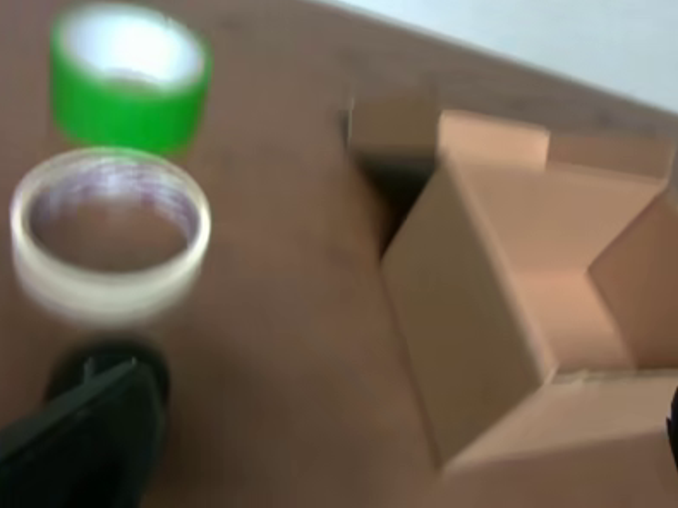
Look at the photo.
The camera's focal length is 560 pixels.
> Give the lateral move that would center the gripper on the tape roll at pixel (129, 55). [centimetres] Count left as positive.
+18.4
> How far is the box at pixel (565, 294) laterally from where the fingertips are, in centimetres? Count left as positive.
-11.8
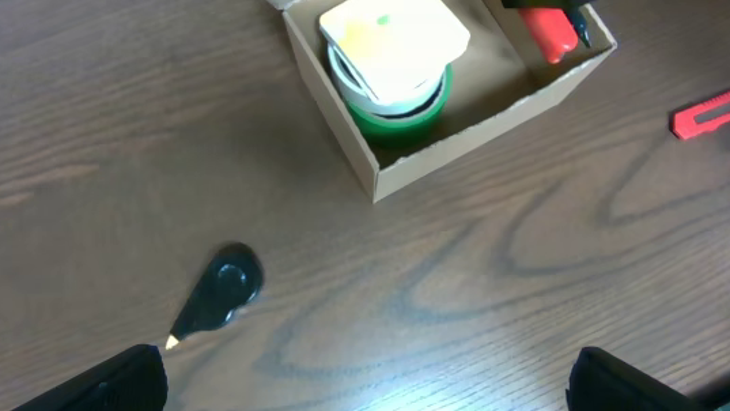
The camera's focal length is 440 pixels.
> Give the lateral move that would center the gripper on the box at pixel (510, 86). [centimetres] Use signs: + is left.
-13.3
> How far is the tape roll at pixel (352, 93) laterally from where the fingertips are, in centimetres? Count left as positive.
+0.7
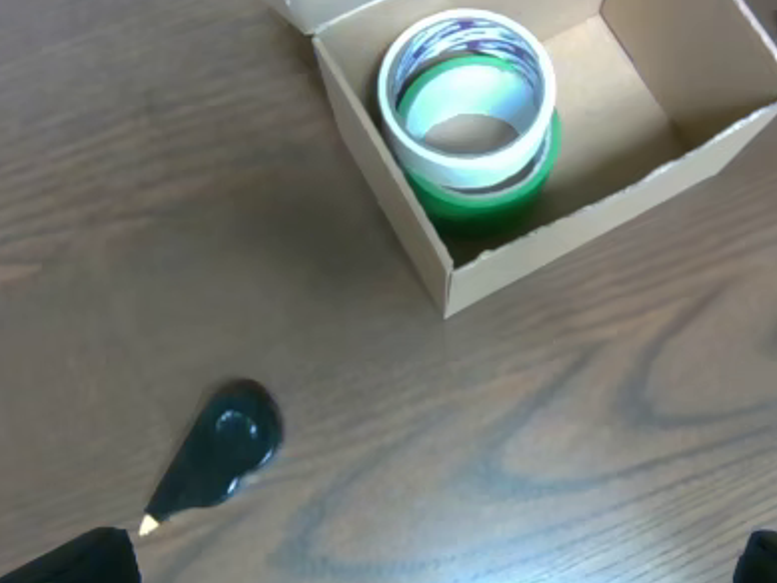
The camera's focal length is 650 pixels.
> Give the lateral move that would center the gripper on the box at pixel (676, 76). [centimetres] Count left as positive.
-14.4
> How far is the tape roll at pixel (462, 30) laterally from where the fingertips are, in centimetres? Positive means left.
-1.7
